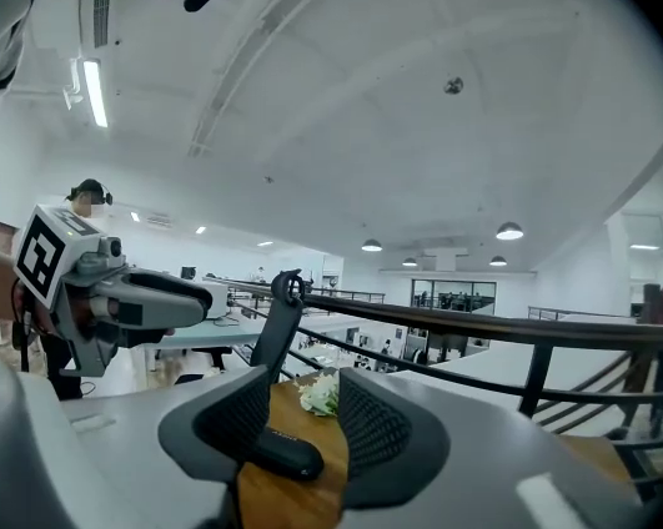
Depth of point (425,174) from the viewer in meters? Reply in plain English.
It's 3.24 m away.
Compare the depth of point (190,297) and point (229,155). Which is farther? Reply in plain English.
My answer is point (229,155).
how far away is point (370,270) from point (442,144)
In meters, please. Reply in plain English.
~4.59 m
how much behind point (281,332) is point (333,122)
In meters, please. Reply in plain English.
About 1.78 m.
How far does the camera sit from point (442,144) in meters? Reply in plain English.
It's 2.53 m away.
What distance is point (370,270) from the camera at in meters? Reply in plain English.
6.61 m or so.
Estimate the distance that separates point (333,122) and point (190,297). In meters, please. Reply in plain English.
About 3.21 m apart.
